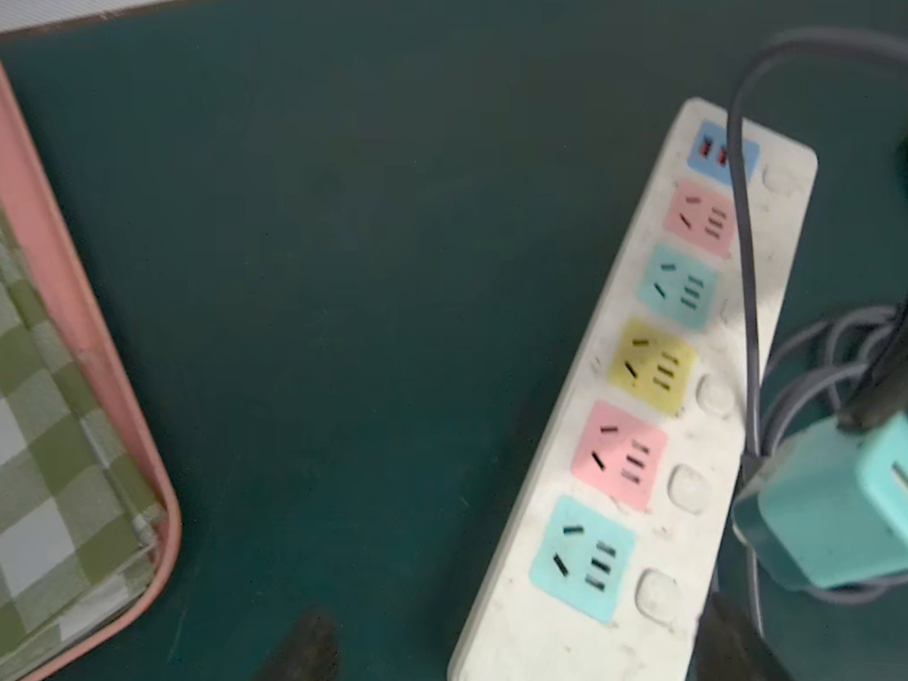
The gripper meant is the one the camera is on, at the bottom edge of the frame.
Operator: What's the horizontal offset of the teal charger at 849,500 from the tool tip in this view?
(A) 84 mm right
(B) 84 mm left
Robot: (A) 84 mm right
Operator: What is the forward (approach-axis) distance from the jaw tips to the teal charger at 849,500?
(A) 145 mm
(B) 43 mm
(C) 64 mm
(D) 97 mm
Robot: (B) 43 mm
